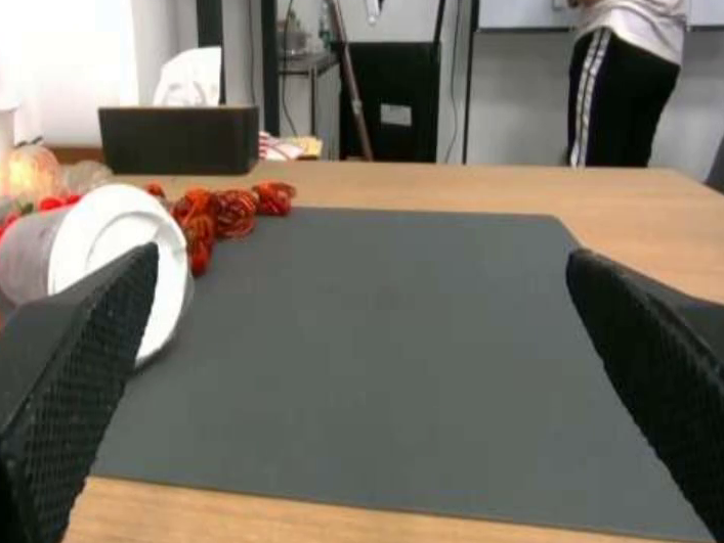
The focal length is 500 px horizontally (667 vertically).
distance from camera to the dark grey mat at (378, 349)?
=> 339 mm.
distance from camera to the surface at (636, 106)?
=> 1889 mm.
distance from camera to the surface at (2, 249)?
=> 332 mm.
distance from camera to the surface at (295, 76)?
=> 1771 mm.
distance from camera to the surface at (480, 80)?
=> 2781 mm.
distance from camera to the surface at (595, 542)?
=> 223 mm.
